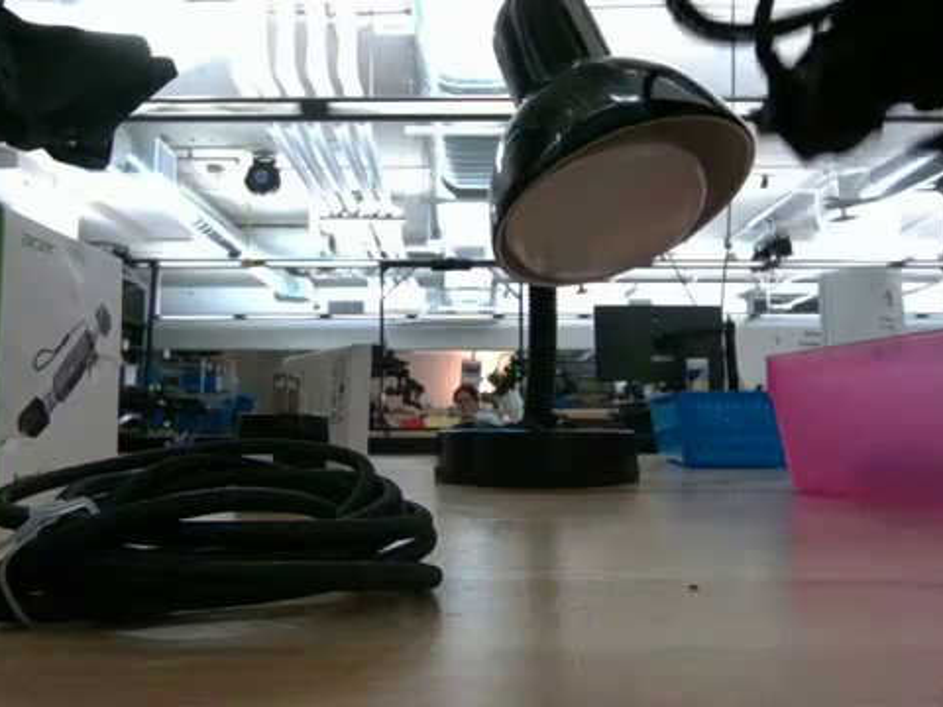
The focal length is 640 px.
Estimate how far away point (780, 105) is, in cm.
24.6
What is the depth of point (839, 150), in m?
0.281
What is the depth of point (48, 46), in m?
0.337
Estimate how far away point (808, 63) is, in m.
0.234
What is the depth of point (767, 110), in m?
0.255
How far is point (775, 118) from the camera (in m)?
0.249
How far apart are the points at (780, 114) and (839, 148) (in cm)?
5.6
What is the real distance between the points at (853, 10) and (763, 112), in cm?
4.3
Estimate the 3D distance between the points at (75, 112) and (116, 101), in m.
0.028
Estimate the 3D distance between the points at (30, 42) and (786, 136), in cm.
37.4
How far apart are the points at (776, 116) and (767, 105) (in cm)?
1.5
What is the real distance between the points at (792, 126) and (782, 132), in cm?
0.6
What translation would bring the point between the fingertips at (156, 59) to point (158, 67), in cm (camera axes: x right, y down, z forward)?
-0.6, -0.2, 1.4
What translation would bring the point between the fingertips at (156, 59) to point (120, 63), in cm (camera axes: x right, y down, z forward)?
-0.9, 1.2, -2.1
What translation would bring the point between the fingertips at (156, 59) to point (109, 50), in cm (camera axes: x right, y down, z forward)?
-1.4, 0.5, -2.3
